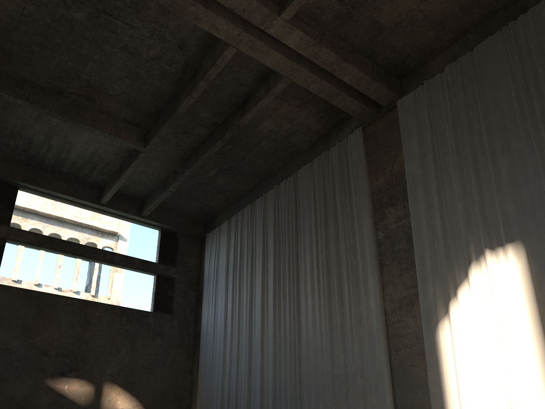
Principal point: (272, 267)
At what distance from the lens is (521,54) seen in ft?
27.6

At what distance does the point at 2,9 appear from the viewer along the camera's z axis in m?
9.30

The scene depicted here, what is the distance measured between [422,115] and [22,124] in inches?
404

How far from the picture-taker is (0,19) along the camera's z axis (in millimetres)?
9520

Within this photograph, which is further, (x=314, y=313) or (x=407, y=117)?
(x=314, y=313)

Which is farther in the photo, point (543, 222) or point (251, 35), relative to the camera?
point (251, 35)

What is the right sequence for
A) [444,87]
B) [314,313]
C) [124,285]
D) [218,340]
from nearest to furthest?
[444,87] < [314,313] < [218,340] < [124,285]

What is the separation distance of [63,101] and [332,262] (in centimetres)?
774

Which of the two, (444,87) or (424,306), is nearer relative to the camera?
(424,306)

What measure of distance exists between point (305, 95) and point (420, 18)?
10.1 feet

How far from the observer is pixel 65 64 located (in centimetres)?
1061

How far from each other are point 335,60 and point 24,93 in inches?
286

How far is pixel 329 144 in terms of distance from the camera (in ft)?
41.7

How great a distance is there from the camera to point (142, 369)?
49.1ft

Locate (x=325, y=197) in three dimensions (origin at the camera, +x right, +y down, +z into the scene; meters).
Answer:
(1.38, -1.82, 12.10)

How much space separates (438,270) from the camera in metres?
8.86

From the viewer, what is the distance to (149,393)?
1485 centimetres

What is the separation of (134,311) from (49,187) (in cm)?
469

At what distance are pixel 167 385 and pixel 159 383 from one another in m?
0.29

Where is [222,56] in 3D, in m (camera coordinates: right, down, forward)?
(-1.04, -4.38, 9.70)

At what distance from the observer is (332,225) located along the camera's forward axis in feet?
37.8

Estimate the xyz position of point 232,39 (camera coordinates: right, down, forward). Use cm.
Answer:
(-80, -454, 929)

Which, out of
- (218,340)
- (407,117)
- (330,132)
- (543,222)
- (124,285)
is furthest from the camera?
(124,285)
